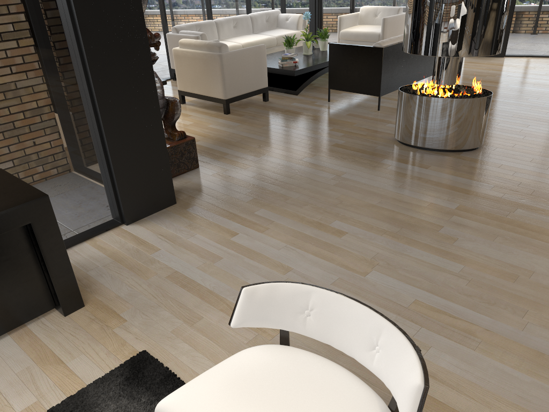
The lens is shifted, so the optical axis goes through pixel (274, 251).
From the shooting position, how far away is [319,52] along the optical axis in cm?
781

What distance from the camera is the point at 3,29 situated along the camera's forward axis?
2.75 meters

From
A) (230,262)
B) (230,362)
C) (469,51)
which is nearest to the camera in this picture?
(230,362)

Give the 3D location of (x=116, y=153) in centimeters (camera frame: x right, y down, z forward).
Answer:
(-115, -71, 343)

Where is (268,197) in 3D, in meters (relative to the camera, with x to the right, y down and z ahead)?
(-0.05, -0.46, 4.02)

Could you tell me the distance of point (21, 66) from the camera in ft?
9.45

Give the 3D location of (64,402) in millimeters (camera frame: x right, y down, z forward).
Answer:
(-982, 705, 2209)

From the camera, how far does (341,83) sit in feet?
20.5

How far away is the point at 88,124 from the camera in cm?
331

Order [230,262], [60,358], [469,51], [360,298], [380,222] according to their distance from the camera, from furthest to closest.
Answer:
1. [469,51]
2. [380,222]
3. [230,262]
4. [360,298]
5. [60,358]

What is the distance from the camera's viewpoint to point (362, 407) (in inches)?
62.8

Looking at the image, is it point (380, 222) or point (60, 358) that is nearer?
point (60, 358)

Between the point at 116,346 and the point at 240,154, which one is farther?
the point at 240,154

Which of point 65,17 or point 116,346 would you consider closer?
point 116,346

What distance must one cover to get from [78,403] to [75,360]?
318mm

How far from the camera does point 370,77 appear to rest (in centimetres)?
592

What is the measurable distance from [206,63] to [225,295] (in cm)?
417

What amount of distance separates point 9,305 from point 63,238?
952 millimetres

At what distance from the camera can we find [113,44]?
3159 millimetres

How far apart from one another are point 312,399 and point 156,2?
7746 millimetres

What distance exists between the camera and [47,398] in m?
2.26

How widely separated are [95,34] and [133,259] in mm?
1480

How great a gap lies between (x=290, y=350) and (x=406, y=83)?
5443 millimetres
